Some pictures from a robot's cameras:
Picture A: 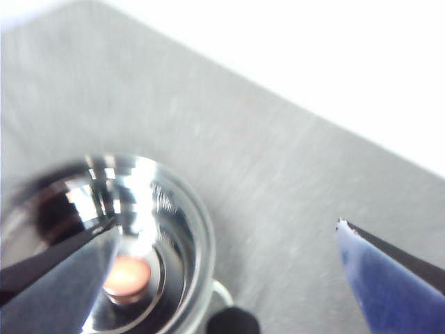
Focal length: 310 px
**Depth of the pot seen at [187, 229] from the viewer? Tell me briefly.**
It's 37 centimetres away.

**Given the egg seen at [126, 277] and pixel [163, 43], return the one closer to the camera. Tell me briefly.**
The egg seen at [126, 277].

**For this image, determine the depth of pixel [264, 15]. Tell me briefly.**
Approximately 63 centimetres.

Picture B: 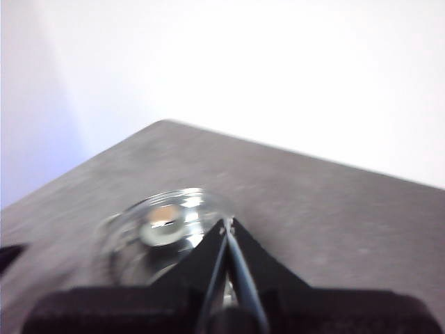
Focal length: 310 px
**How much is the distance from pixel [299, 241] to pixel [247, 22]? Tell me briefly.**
roughly 55 centimetres

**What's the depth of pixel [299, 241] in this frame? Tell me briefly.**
It's about 65 centimetres away.

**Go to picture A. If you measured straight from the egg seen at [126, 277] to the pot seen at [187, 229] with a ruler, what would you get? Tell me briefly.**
They're about 11 centimetres apart.

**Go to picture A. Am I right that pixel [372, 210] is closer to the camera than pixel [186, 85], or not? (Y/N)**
Y

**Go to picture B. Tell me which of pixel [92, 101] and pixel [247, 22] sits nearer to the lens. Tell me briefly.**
Pixel [247, 22], it seems.

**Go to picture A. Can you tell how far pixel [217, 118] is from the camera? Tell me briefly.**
64 centimetres, roughly.

